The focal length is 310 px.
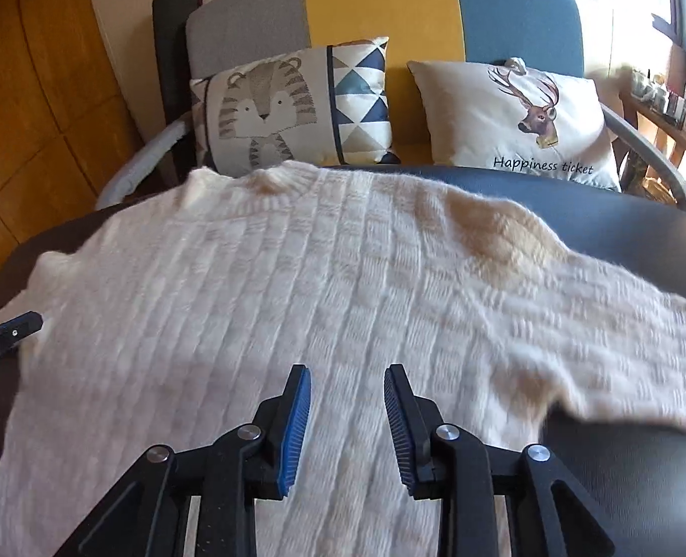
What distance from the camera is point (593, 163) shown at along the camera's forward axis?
0.558m

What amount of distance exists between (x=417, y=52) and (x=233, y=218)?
0.719 meters

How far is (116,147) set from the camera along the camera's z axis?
974 mm

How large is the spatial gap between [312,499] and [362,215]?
0.660ft

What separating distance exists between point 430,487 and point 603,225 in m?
0.317

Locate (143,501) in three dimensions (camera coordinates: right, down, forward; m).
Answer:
(-0.043, 0.047, 0.042)

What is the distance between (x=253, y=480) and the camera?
59mm

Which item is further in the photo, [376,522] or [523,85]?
[523,85]

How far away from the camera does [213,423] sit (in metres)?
0.150

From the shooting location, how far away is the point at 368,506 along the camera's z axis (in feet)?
0.373

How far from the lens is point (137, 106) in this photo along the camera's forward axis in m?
0.947

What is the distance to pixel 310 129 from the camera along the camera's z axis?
2.137 feet

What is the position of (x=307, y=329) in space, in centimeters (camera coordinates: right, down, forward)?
(-2.2, 3.1, 18.4)

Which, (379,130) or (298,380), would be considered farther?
(379,130)

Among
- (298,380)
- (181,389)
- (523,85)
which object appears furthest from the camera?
(523,85)

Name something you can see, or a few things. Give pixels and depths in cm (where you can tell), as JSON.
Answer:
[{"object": "deer cushion", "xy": [524, 115], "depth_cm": 55.2}, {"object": "tiger cushion", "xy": [289, 106], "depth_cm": 63.3}, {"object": "cluttered shelf", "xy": [675, 106]}, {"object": "sofa", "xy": [379, 0]}, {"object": "wood-panelled wall", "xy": [23, 110]}, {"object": "cream sweater", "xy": [299, 286], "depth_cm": 20.4}]

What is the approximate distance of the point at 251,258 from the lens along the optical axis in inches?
9.03

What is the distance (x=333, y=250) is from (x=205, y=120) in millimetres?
687
